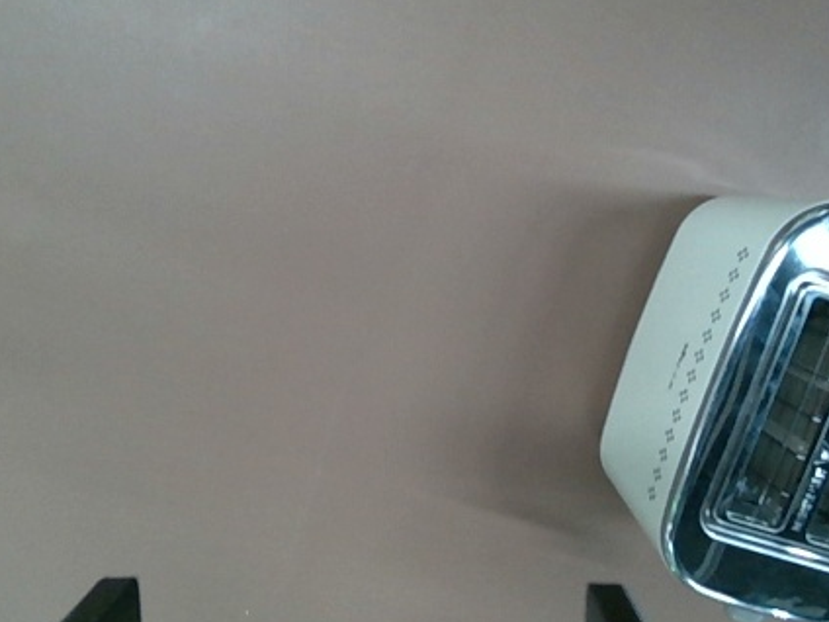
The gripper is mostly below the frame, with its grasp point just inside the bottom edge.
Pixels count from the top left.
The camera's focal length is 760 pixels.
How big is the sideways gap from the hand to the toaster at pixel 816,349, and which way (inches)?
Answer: right by 10.1
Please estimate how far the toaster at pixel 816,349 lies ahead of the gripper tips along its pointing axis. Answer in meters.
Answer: 0.296
